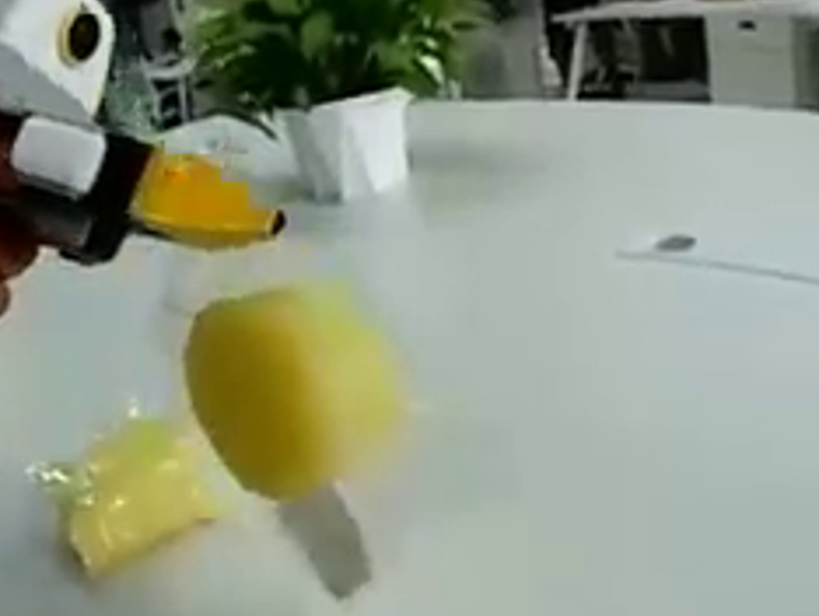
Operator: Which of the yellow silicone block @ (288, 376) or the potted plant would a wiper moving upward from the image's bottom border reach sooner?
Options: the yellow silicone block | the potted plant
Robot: the yellow silicone block
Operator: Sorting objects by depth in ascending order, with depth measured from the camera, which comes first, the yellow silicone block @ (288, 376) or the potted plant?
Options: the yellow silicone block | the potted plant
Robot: the yellow silicone block
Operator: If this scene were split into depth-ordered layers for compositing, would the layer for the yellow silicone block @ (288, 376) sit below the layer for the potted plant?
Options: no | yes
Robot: no
